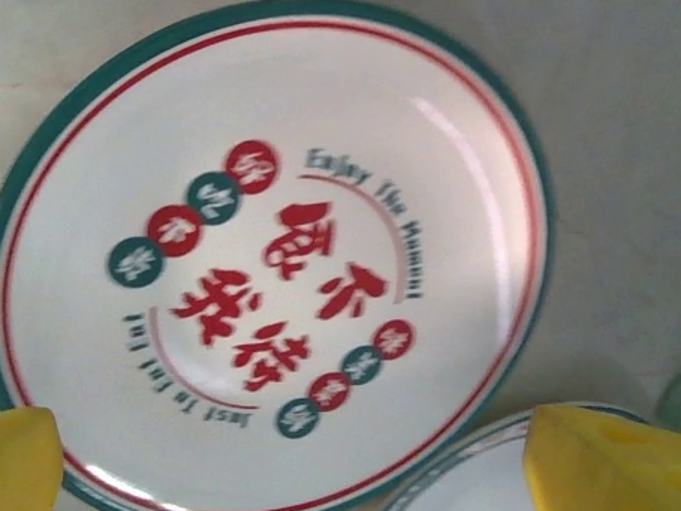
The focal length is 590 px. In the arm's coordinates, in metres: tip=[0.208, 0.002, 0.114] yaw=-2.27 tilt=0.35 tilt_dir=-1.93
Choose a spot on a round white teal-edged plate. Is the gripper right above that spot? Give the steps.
Round white teal-edged plate: pixel (261, 268)
Spot straight below the gripper: (190, 237)
Gap right in the image ≈ 0.022 m
Gap up in the image ≈ -0.014 m
Image right, in the arm's axes = (cos(yaw), sin(yaw)) = (cos(-2.27), sin(-2.27)) = (-0.644, -0.765)
Image up, in the arm's axes = (-sin(yaw), cos(yaw)) = (0.765, -0.644)
Move = gap right × image right + gap up × image up = 0.022 × (-0.644, -0.765) + (-0.014) × (0.765, -0.644) = (-0.025, -0.008) m
Target = tip + move = (0.208, 0.002) + (-0.025, -0.008) = (0.183, -0.006) m
Length of the move = √((-0.025)² + (-0.008)²) = 0.026 m
Lined up (within 0.02 m)? 0.026 ≥ 0.02, so no
